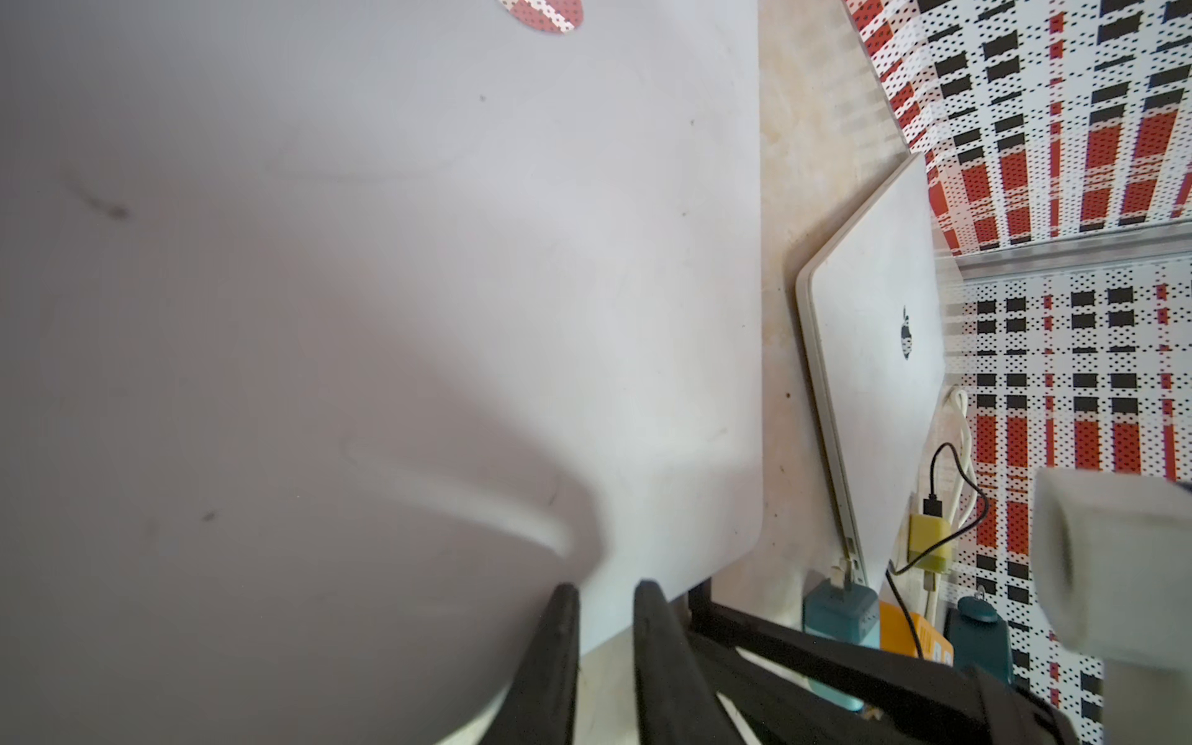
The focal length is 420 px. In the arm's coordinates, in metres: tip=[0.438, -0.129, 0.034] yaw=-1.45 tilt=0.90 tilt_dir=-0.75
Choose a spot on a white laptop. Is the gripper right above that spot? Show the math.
White laptop: pixel (866, 293)
Where the gripper would land: (581, 595)
Offset right in the picture ≈ 0.224 m
Offset up in the picture ≈ 0.102 m
Picture right, in the arm's axes = (cos(yaw), sin(yaw)) = (cos(-1.45), sin(-1.45)) = (0.121, -0.993)
Picture up, in the arm's axes = (-sin(yaw), cos(yaw)) = (0.993, 0.121)
Move = offset right × picture right + offset up × picture up = 0.224 × (0.121, -0.993) + 0.102 × (0.993, 0.121) = (0.128, -0.210) m
Goal = tip + move = (0.438, -0.129) + (0.128, -0.210) = (0.566, -0.339) m
Distance to move = √(0.128² + (-0.210)²) = 0.246 m
Lined up (within 0.02 m)? 0.246 ≥ 0.02, so no
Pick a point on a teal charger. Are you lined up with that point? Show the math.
Teal charger: pixel (842, 614)
Where the gripper would land: (581, 595)
Offset right in the picture ≈ 0.168 m
Offset up in the picture ≈ -0.059 m
Picture right, in the arm's axes = (cos(yaw), sin(yaw)) = (cos(-1.45), sin(-1.45)) = (0.121, -0.993)
Picture up, in the arm's axes = (-sin(yaw), cos(yaw)) = (0.993, 0.121)
Move = offset right × picture right + offset up × picture up = 0.168 × (0.121, -0.993) + (-0.059) × (0.993, 0.121) = (-0.038, -0.174) m
Goal = tip + move = (0.438, -0.129) + (-0.038, -0.174) = (0.400, -0.303) m
Distance to move = √((-0.038)² + (-0.174)²) = 0.178 m
Lined up (within 0.02 m)? 0.178 ≥ 0.02, so no
